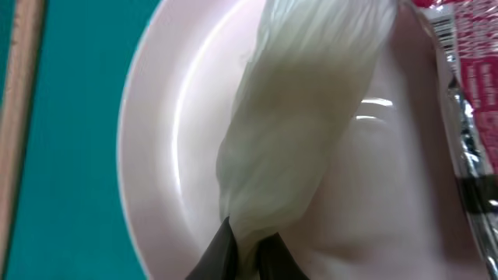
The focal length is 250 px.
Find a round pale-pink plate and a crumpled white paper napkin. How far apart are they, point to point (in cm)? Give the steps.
Round pale-pink plate: pixel (179, 155), depth: about 10.8 cm
Crumpled white paper napkin: pixel (303, 117), depth: about 9.9 cm
Offset across the image: about 5.3 cm
Depth offset = 10.8 - 9.9 = 0.9 cm
Total distance = sqrt(offset across the image^2 + depth offset^2) = sqrt(5.3^2 + 0.9^2) = 5.4 cm
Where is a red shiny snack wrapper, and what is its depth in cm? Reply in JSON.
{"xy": [475, 92], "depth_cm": 7.3}
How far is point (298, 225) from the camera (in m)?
0.104
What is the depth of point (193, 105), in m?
0.105
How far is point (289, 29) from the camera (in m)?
0.095
